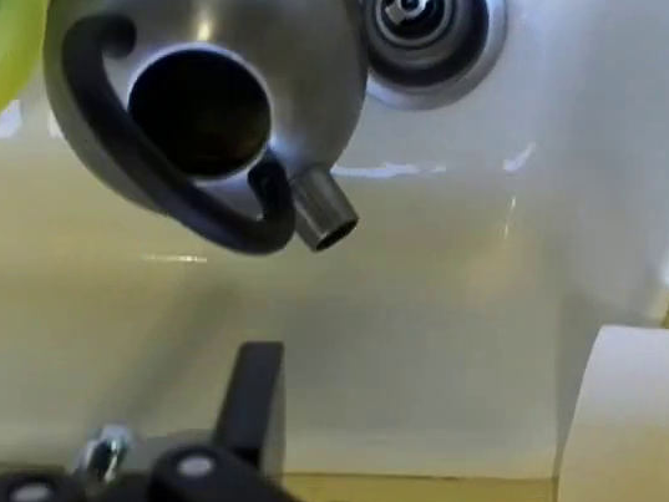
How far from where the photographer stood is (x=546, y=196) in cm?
64.3

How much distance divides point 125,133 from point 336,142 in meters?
0.169

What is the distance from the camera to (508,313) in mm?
655

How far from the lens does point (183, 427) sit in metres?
0.565

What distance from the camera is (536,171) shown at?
643mm

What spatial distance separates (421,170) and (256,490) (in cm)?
55.4

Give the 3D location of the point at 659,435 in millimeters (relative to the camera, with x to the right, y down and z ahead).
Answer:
(198, 112, 548)

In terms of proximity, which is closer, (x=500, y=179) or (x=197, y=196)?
(x=197, y=196)

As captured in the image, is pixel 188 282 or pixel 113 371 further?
pixel 188 282

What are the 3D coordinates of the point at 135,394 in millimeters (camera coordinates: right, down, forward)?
(-126, 91, 579)

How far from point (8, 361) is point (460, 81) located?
1.149 feet

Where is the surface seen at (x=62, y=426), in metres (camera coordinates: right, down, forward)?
(-0.166, 0.108, 0.560)

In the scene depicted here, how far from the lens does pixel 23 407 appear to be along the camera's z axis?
22.14 inches

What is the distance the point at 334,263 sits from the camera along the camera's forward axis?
67.6 centimetres

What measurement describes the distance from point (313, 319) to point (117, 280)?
14.2 cm

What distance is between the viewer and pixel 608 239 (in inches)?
22.52

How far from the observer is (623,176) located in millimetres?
554

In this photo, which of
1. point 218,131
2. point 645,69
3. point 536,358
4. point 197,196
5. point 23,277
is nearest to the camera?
point 197,196

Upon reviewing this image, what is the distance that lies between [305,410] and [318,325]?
0.290ft

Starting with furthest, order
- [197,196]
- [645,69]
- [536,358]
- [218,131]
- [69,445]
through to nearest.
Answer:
[536,358] > [69,445] > [645,69] > [218,131] > [197,196]

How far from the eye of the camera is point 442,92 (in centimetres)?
62.2

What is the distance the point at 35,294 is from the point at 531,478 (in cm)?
36.2

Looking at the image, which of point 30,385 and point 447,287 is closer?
point 30,385
